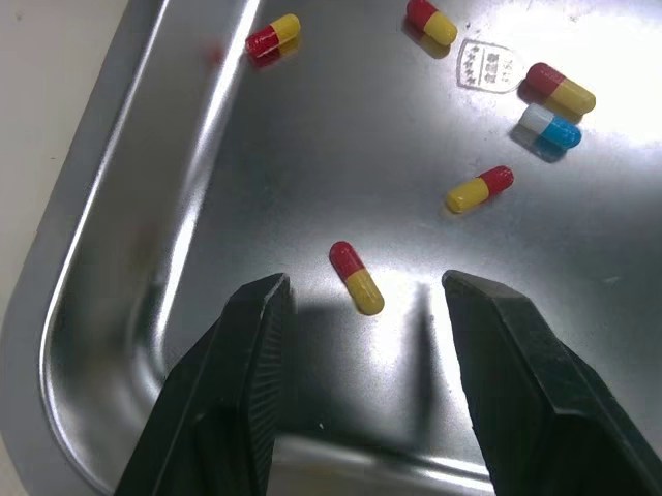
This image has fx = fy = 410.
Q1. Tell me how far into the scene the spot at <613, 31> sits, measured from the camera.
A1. Roughly 13.7 centimetres from the viewpoint.

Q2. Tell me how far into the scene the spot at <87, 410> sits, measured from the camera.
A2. Roughly 9.2 centimetres from the viewpoint.

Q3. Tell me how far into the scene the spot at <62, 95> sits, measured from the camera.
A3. Roughly 12.9 centimetres from the viewpoint.

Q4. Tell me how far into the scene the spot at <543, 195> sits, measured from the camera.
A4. Roughly 12.2 centimetres from the viewpoint.

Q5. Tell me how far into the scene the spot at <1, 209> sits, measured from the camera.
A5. Roughly 11.9 centimetres from the viewpoint.

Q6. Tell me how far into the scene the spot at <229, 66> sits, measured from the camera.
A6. Roughly 13.4 centimetres from the viewpoint.

